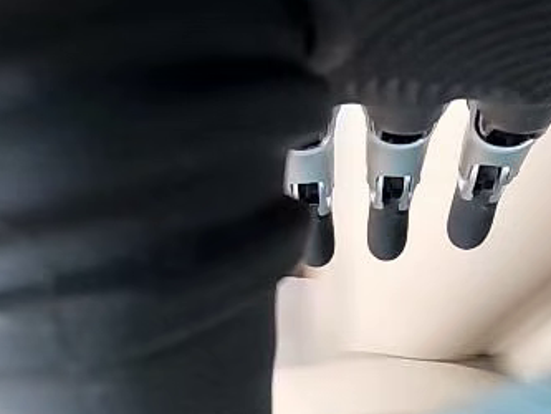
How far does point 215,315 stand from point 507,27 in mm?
53

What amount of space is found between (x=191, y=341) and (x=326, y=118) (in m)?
0.033

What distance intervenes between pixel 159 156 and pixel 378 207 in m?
0.130

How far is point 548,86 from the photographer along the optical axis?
80 mm

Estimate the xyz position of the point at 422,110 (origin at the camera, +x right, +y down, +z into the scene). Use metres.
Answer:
(0.024, -0.016, 0.083)

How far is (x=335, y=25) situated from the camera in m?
0.063

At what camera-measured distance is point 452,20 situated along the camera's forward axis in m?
0.066

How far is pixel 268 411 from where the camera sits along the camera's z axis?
0.236 feet

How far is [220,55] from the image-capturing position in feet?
0.166

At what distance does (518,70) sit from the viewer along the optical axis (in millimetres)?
75

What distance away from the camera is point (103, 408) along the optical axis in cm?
6.0

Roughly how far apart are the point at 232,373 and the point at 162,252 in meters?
0.020

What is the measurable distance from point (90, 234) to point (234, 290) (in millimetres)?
18

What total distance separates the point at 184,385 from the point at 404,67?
2.08 inches

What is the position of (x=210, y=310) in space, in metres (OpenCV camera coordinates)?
(-0.008, 0.012, 0.061)

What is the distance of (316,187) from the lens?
153 mm

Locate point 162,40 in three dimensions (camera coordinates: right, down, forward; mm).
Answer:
(-9, -14, 48)

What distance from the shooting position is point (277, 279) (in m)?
0.065
